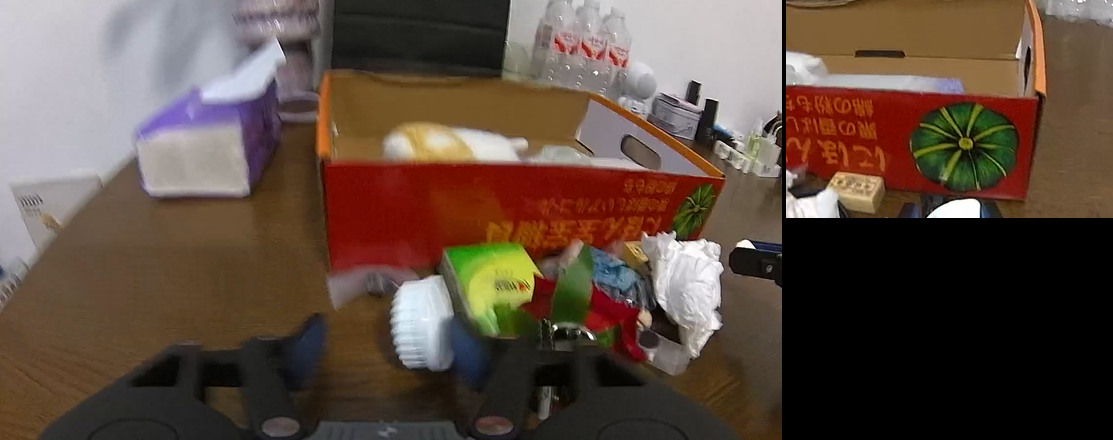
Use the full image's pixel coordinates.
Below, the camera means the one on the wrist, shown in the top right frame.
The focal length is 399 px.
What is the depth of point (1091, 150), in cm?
28.0
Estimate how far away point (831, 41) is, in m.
0.45
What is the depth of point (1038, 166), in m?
0.27
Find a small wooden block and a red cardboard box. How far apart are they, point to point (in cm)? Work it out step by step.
Small wooden block: pixel (856, 189), depth ≈ 22.6 cm
Red cardboard box: pixel (840, 122), depth ≈ 22.2 cm
Offset in the image plane ≈ 4.0 cm
Depth offset = 22.6 - 22.2 = 0.4 cm
Total distance = sqrt(offset in the image plane^2 + depth offset^2) = sqrt(4.0^2 + 0.4^2) = 4.0 cm
